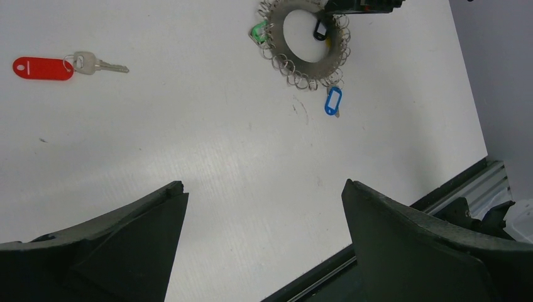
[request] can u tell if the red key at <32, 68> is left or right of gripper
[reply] left
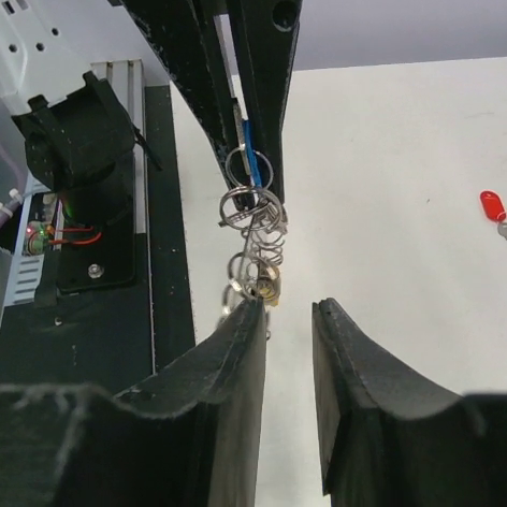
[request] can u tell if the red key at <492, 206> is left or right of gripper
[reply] right
